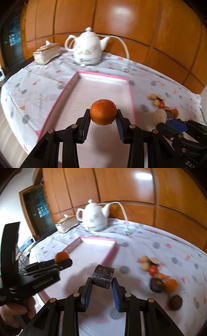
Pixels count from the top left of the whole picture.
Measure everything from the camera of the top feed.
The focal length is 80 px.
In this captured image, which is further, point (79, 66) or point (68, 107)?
point (79, 66)

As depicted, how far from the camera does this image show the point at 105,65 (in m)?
0.39

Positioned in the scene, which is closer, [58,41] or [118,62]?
[118,62]

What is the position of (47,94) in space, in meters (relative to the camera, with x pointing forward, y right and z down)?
(0.213, -0.181, 0.015)

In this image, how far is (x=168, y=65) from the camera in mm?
372

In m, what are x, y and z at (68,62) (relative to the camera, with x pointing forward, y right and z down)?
(0.390, -0.185, -0.153)

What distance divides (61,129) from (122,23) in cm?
53.7

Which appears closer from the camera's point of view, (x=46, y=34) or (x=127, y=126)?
(x=127, y=126)

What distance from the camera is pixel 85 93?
23.4 cm

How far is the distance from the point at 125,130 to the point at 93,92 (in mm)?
181

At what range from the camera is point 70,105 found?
19.5 cm

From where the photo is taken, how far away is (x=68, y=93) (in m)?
0.23

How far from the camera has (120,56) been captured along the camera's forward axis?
46.1 centimetres

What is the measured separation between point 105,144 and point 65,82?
237 millimetres

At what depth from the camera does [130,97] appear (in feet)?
0.69

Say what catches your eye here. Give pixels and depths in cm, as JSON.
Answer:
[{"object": "pink tray", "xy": [103, 77], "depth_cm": 28.1}]

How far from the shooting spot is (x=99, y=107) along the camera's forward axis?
0.321 feet

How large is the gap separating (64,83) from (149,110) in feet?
1.00
